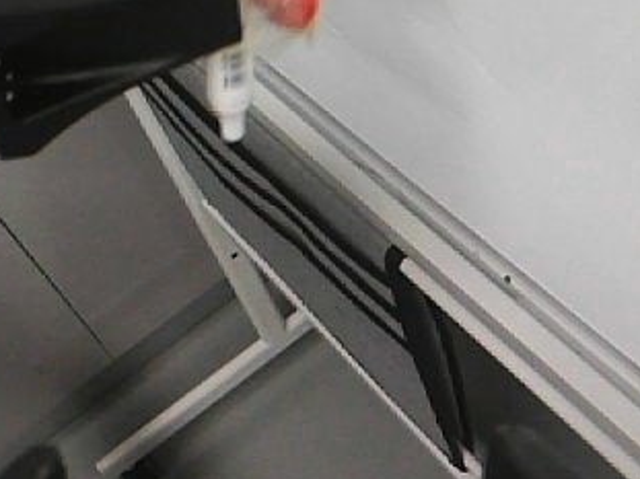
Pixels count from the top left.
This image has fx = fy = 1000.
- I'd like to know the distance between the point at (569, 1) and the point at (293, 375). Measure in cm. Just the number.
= 121.0
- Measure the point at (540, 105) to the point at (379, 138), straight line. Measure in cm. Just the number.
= 14.7
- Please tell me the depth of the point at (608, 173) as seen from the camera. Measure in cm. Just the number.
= 30.7
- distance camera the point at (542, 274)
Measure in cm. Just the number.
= 40.1
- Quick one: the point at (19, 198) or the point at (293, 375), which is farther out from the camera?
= point at (293, 375)
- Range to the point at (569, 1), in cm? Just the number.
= 26.9
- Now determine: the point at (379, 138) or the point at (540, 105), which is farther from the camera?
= point at (379, 138)
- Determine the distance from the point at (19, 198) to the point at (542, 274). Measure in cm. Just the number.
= 84.6
